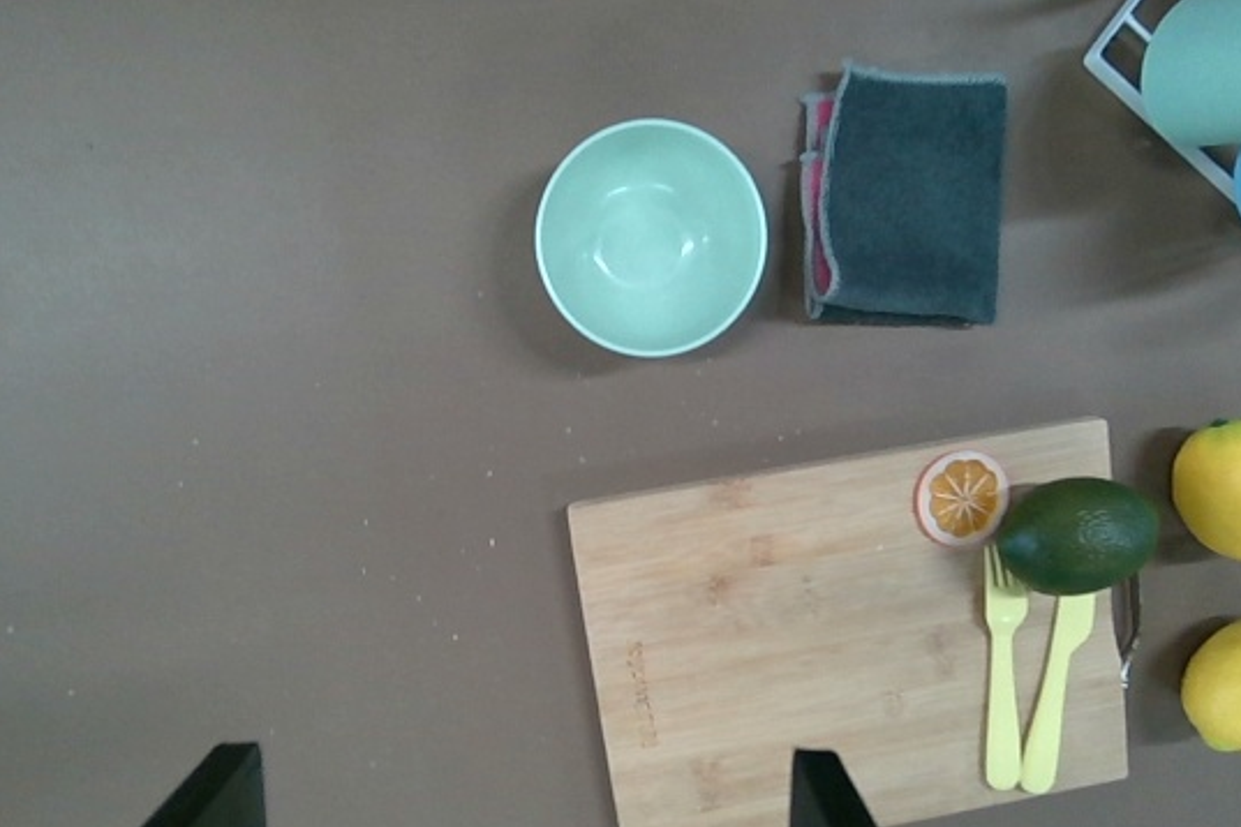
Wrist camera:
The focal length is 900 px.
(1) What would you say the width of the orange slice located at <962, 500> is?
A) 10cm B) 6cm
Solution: B
